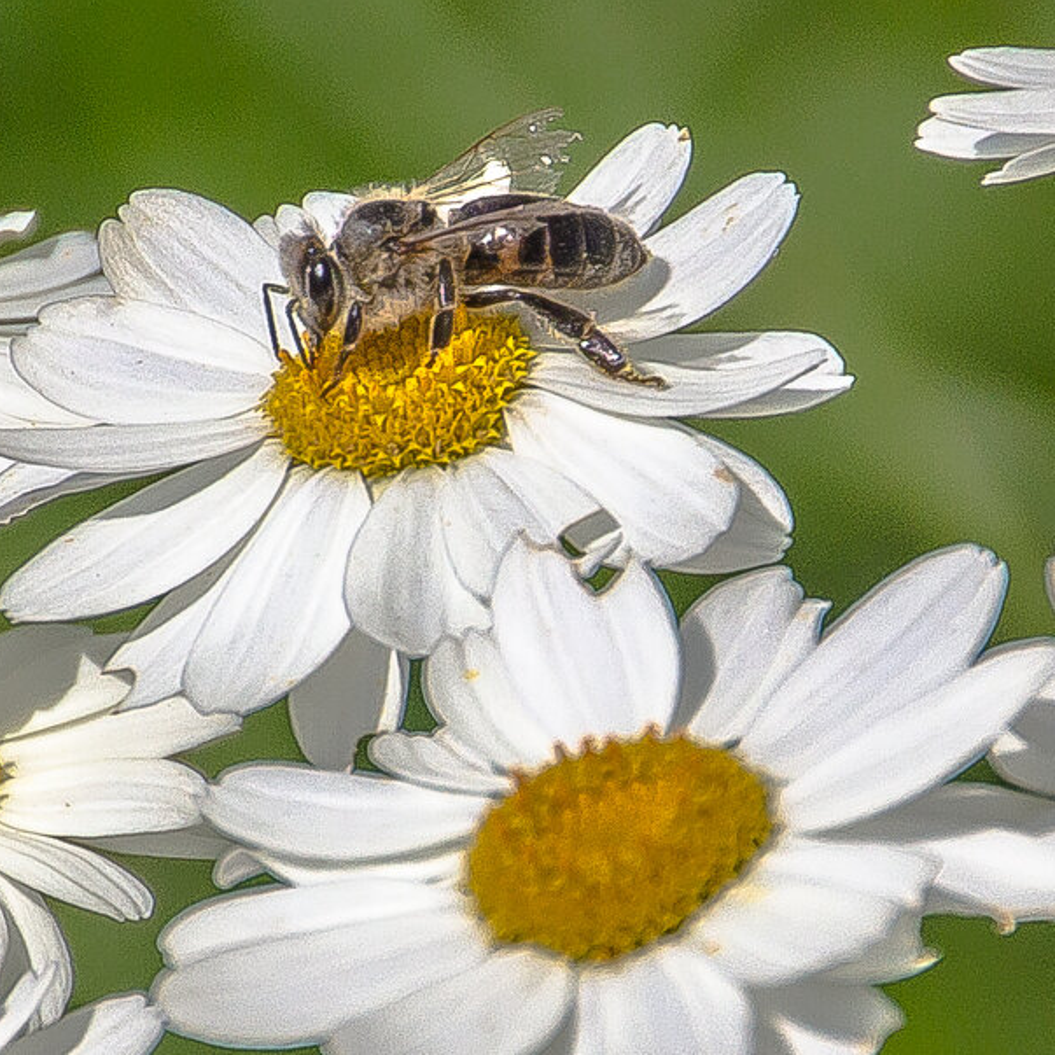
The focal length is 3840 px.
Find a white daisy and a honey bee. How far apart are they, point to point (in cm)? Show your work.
White daisy: at (387, 447), depth ≈ 13.2 cm
Honey bee: at (468, 254), depth ≈ 14.1 cm
Difference across the image ≈ 0.8 cm
Depth difference = 14.1 − 13.2 = 0.9 cm
Distance = √(difference across the image² + depth difference²) = √(0.8² + 0.9²) = 1.2 cm
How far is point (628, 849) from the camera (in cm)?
11.0
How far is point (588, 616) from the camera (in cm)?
11.6
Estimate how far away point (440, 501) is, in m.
0.13
